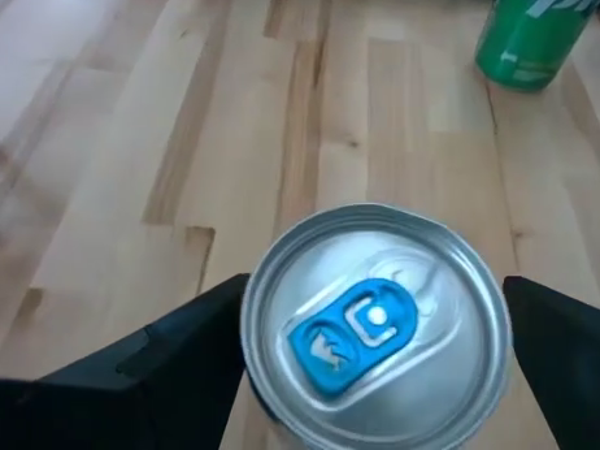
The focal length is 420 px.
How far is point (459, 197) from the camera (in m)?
0.27
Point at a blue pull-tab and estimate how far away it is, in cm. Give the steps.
Location: (361, 328)
Endpoints: (303, 370), (409, 294)
Size in pixels = sqrt((409 - 303)**2 + (370 - 294)**2) = 130 px
Actual size ~ 2.5 cm
Depth = focal length * actual size / size in pixels = 420 * 2.5 / 130 = 8.1 cm
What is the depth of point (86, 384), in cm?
5.5
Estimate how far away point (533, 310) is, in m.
0.09
